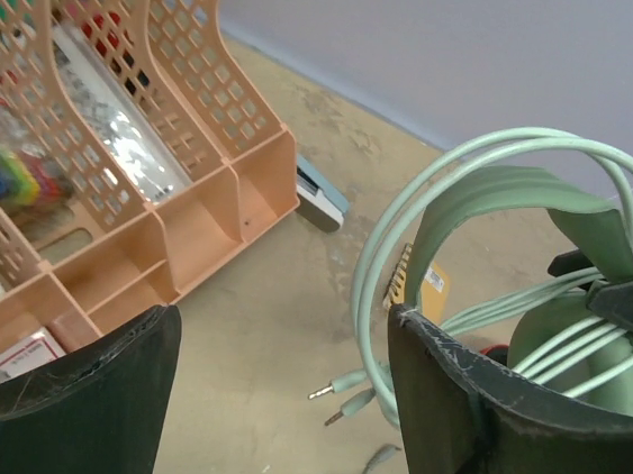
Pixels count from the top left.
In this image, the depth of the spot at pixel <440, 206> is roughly 23 centimetres.
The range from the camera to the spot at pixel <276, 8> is 57 centimetres.
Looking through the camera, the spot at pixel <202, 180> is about 37 centimetres away.
